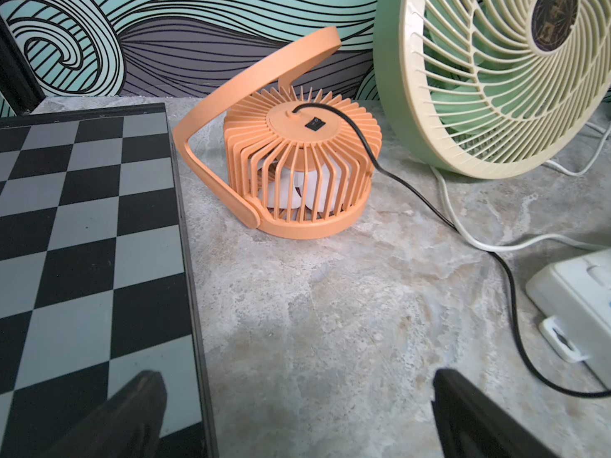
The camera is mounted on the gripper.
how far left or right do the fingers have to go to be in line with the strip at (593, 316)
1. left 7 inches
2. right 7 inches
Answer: 2. right 7 inches
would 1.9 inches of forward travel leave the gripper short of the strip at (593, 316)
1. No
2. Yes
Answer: 2. Yes
